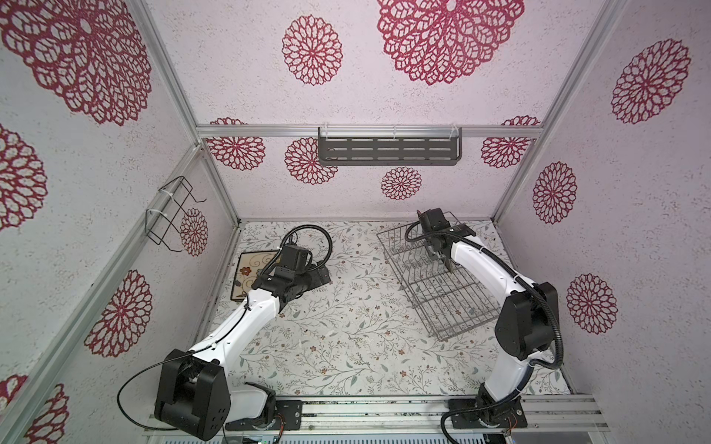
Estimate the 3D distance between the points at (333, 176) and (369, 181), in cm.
14.7
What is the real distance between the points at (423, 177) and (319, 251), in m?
0.524
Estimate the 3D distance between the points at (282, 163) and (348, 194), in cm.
29.9
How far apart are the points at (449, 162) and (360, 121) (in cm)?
33.8
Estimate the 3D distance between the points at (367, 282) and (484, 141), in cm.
67.1
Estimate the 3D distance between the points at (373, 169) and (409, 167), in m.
0.140
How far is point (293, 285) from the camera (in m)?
0.625
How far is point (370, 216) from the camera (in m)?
1.272
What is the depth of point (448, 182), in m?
1.146
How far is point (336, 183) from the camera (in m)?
1.136
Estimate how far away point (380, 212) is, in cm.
125.2
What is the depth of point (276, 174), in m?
1.096
